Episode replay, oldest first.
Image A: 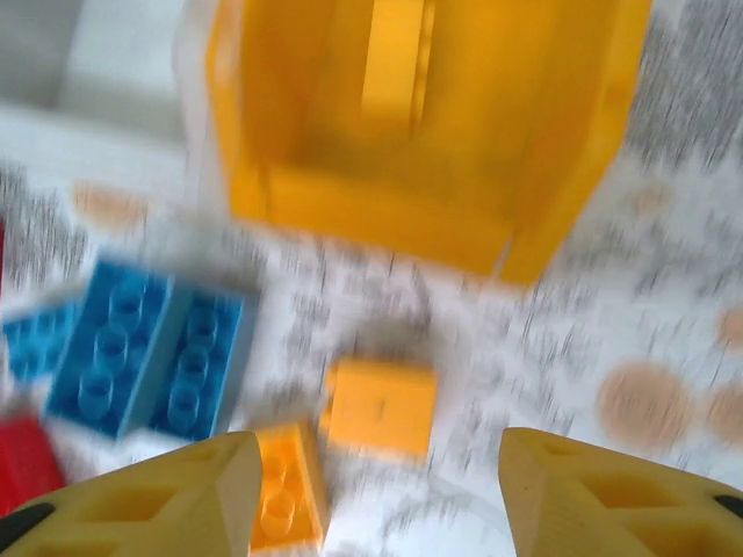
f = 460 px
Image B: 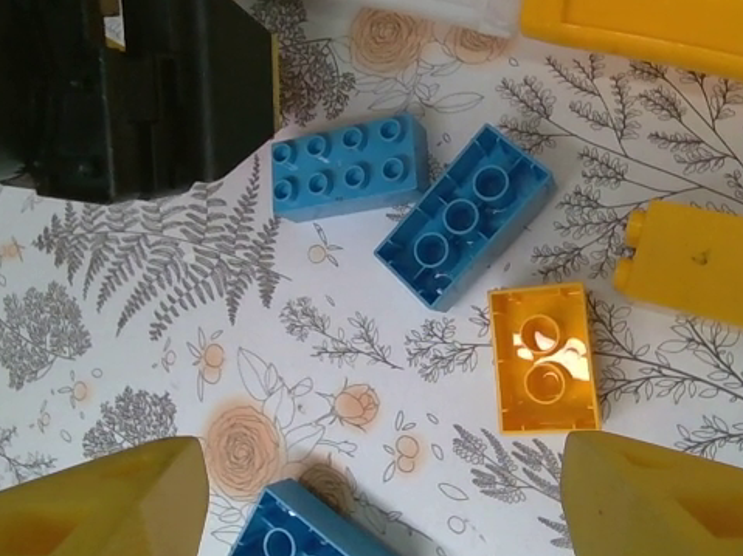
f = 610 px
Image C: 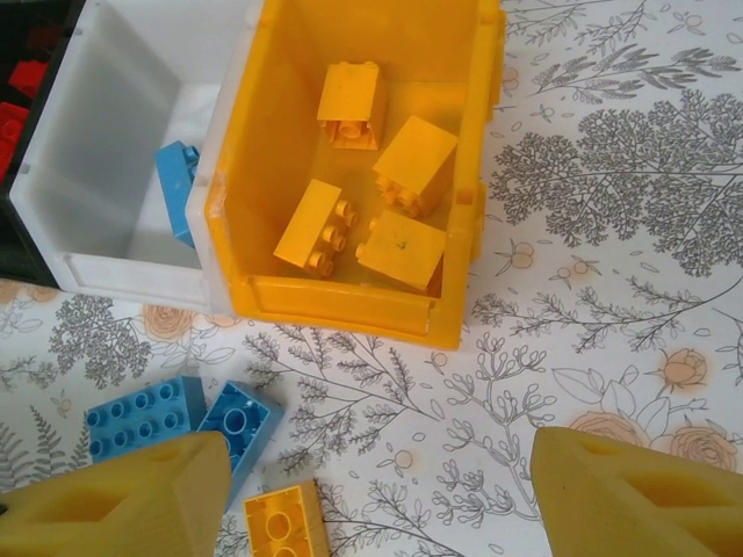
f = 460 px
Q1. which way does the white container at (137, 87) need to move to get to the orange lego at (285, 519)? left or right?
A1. right

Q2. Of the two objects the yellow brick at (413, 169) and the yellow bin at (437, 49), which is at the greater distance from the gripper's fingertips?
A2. the yellow bin

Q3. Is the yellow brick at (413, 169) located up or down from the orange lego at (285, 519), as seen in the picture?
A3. up

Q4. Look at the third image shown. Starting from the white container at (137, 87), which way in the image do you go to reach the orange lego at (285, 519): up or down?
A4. down

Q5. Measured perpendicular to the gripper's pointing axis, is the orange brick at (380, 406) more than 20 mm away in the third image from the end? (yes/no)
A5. yes

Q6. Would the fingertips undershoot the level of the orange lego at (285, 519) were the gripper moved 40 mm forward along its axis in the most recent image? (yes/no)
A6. yes

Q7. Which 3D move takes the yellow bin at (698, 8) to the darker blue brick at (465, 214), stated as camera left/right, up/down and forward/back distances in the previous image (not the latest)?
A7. 65 mm left, then 61 mm down, then 43 mm forward

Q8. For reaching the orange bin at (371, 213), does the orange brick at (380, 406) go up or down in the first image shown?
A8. up

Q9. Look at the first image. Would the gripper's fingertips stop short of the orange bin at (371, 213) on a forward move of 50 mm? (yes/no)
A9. yes

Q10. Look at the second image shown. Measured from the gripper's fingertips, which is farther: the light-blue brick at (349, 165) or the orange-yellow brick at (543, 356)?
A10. the light-blue brick

